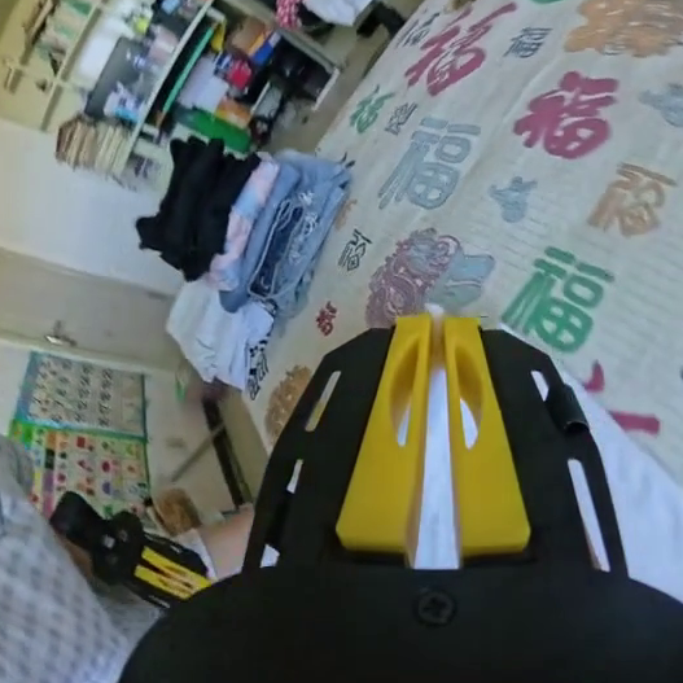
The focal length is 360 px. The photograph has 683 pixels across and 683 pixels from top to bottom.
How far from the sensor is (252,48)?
1.449 m

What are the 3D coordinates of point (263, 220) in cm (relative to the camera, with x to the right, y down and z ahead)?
(-11.7, -17.0, 51.3)

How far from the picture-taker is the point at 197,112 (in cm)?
173.3

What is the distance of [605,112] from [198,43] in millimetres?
1955

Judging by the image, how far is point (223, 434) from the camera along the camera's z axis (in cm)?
184.2

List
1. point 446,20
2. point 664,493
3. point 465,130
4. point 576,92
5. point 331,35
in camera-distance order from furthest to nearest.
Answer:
1. point 331,35
2. point 446,20
3. point 465,130
4. point 576,92
5. point 664,493

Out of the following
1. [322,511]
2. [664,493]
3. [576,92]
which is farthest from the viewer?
[576,92]

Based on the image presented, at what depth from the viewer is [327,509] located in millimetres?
67

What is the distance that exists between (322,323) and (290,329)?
0.285ft

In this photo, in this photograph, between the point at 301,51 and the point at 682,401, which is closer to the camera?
the point at 682,401

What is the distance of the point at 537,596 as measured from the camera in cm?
4.1

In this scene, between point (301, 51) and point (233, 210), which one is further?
point (301, 51)

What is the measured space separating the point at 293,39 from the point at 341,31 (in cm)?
27.1

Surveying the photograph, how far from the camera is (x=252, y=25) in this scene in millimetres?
1382

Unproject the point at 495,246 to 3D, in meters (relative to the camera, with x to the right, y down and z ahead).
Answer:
(0.144, -0.092, 0.318)

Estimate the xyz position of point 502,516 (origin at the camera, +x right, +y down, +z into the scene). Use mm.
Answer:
(28, 33, 58)

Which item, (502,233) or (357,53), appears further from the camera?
(357,53)

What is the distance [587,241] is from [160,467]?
178.3cm

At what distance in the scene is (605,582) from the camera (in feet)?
0.127

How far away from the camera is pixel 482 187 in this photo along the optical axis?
1.120ft

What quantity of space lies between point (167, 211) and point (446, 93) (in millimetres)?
410

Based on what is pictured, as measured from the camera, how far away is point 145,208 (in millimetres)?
2169

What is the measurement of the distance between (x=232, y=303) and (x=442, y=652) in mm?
560
